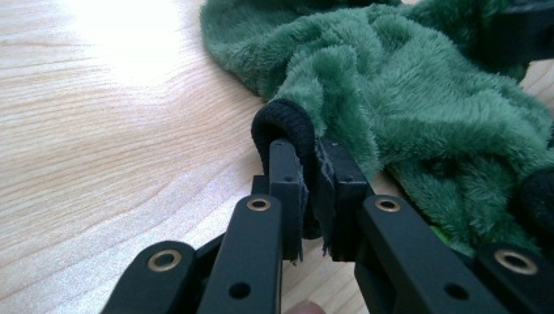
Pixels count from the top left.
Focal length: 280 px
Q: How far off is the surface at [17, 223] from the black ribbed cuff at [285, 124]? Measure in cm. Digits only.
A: 9.0
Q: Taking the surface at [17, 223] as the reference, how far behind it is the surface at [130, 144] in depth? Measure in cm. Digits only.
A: 2.3
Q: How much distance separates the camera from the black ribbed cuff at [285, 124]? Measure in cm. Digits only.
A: 8.9
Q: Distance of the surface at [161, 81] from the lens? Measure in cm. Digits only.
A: 13.2
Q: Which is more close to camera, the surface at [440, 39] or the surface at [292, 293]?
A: surface at [292, 293]
